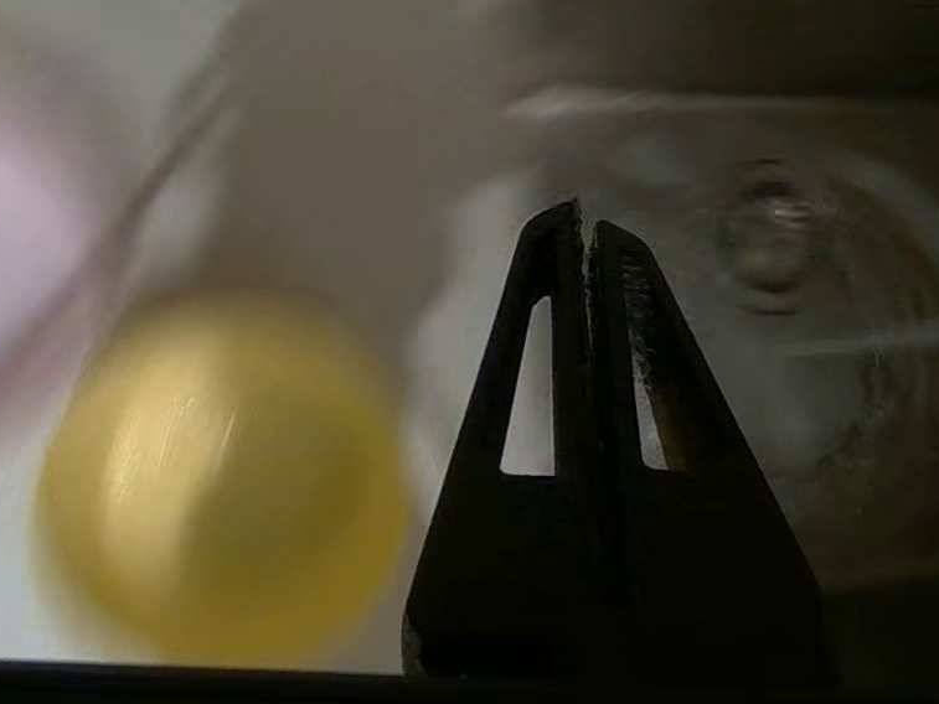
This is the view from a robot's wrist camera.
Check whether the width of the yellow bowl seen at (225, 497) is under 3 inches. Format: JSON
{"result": false}
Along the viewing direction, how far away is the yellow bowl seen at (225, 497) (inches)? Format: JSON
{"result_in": 12.5}
